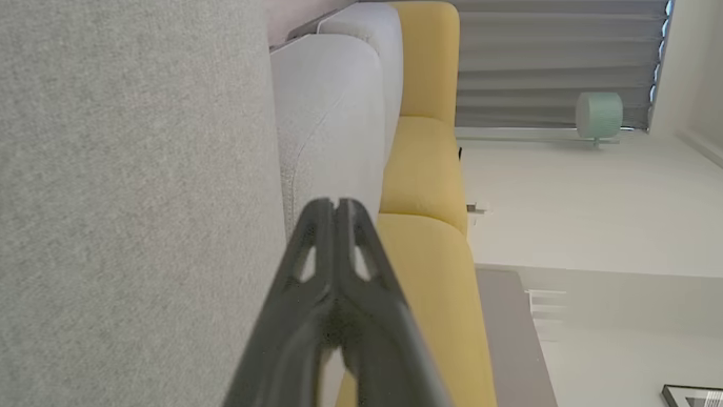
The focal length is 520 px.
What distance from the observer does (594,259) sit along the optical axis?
2.121m

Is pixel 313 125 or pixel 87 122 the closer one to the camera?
pixel 87 122

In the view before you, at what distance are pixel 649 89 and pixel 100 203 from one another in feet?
13.346

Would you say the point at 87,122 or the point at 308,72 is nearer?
the point at 87,122

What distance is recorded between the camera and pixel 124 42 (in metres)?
0.172

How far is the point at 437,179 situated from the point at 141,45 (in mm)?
1903

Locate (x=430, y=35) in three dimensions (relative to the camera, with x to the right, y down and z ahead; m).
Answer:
(0.367, -0.895, 2.702)

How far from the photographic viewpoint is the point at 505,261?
2105mm

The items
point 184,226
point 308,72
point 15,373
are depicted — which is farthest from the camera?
point 308,72

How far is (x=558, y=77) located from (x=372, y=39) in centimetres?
228.5

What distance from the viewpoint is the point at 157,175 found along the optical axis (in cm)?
19.7

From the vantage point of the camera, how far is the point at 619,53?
348.5 centimetres

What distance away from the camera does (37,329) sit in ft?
0.463

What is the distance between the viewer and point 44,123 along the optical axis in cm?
13.8

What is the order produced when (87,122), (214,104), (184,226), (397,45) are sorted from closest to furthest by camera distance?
(87,122) < (184,226) < (214,104) < (397,45)

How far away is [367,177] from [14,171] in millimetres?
973

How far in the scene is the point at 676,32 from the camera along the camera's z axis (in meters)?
3.335

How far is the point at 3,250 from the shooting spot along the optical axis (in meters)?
0.127

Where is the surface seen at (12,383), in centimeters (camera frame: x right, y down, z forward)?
(-9.4, 4.9, 13.3)

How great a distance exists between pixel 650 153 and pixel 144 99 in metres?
3.644

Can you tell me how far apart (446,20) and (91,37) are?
2.754 metres

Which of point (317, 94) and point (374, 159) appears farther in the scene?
point (374, 159)

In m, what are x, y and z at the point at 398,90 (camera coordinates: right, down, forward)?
(0.157, -0.486, 2.201)
